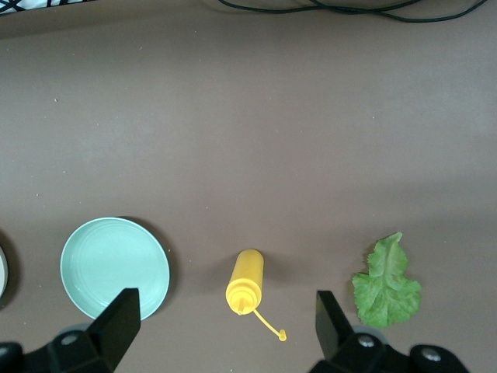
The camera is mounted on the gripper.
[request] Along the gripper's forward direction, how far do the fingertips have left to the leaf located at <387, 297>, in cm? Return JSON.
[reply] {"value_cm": 33.2}
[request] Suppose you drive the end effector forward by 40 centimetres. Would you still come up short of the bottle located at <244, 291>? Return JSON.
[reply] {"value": false}
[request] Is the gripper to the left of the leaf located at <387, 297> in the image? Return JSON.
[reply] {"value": true}
